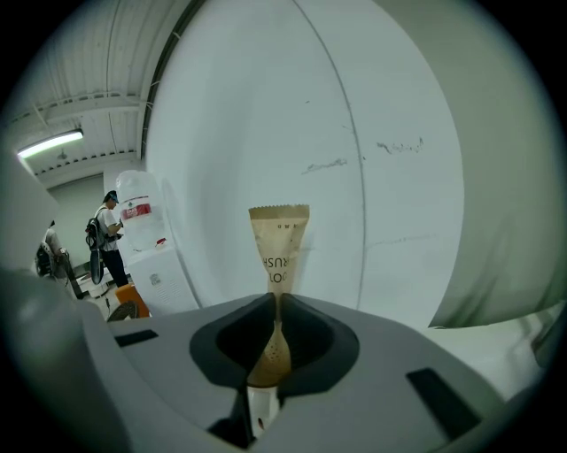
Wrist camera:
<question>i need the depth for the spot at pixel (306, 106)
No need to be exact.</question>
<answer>12 centimeters or so.</answer>
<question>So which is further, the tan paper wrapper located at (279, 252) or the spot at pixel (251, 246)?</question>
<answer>Probably the spot at pixel (251, 246).</answer>
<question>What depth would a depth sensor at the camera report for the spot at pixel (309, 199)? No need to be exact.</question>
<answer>15 centimeters, roughly.</answer>
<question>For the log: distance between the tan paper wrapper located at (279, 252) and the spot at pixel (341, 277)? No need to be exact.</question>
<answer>About 9 centimeters.</answer>
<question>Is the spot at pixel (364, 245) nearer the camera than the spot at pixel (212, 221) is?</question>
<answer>Yep</answer>
